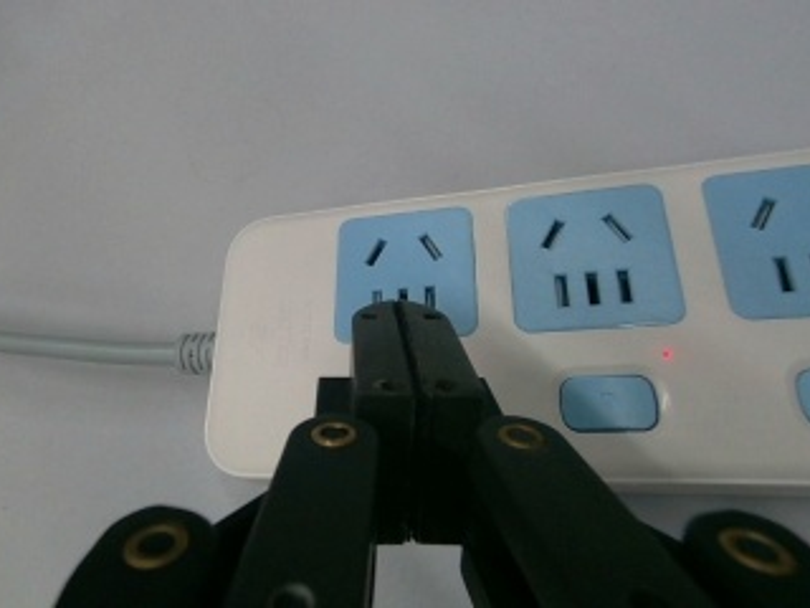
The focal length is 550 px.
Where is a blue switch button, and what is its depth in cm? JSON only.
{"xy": [608, 404], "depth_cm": 11.0}
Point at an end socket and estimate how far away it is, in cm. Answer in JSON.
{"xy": [406, 272], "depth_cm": 13.4}
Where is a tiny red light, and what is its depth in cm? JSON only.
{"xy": [669, 353], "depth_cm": 11.1}
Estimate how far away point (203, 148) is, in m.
0.21
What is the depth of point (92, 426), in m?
0.18
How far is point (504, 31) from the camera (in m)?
0.19
